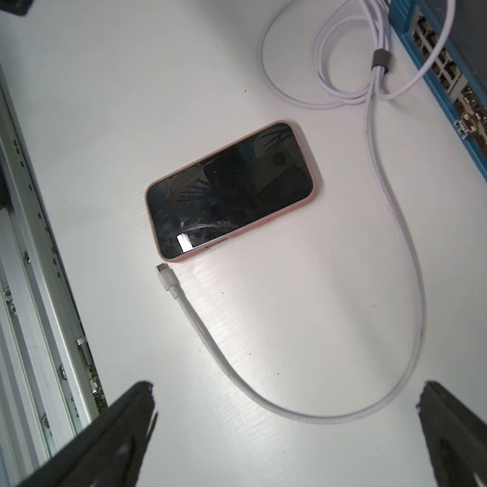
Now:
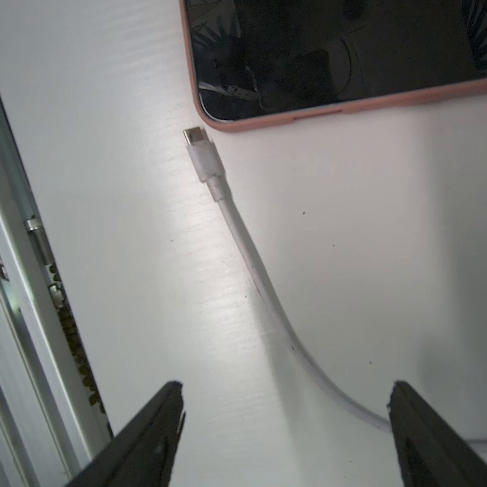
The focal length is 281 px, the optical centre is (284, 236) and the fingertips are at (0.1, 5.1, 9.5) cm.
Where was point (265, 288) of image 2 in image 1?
[208, 341]
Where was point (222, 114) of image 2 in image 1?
[171, 255]
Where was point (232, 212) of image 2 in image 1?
[185, 303]
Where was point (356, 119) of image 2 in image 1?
[238, 239]
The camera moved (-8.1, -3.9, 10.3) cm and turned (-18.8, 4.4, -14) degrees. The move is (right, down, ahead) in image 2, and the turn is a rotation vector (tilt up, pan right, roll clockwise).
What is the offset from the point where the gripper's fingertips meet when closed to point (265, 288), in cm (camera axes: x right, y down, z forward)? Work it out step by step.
Match in image 1: (208, 341)
Lens distortion: small
With the camera's turn undone = (208, 341) rotated by (18.8, -4.4, 14) degrees = (177, 223)
Shift in x = 177 − 265 = -88 px
Pixels from centre = 177 − 284 = -107 px
Depth = (focal length × move right − pixels from centre × move ahead) ÷ shift = (281 × (-8.1) − (-107) × 10.3) ÷ (-88) = (-2276.1 − (-1102.1)) ÷ (-88) = -1174 ÷ (-88) = 13.3 cm
Right of the camera ≈ -0.9 cm
Down from the camera ≈ 2.3 cm
From the fingertips = (right, down, depth) − fingertips = (-0.9, 2.3, 13.3) − (0.1, 5.1, 9.5) = (-1.0, -2.8, 3.8) cm
Is that point where the fingertips would close? no
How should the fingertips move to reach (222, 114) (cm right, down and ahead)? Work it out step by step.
Match in image 1: (171, 255)
Lens distortion: small
With the camera's turn undone = (171, 255) rotated by (18.8, -4.4, 14) degrees = (149, 127)
Shift in x = 149 − 222 = -73 px
Pixels from centre = 149 − 284 = -135 px
Depth = (focal length × move right − pixels from centre × move ahead) ÷ shift = (281 × (-8.1) − (-135) × 10.3) ÷ (-73) = (-2276.1 − (-1390.5)) ÷ (-73) = -885.6 ÷ (-73) = 12.1 cm
Right of the camera ≈ -2.7 cm
Down from the camera ≈ -4.9 cm
From the fingertips = (right, down, depth) − fingertips = (-2.7, -4.9, 12.1) − (0.1, 5.1, 9.5) = (-2.8, -10.0, 2.6) cm
Is that point where the fingertips would close? no
